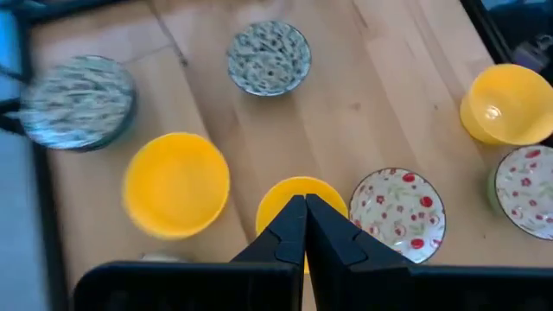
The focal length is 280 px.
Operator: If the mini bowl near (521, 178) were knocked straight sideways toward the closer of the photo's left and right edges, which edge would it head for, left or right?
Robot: right
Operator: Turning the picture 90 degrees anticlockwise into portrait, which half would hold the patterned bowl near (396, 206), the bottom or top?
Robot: top
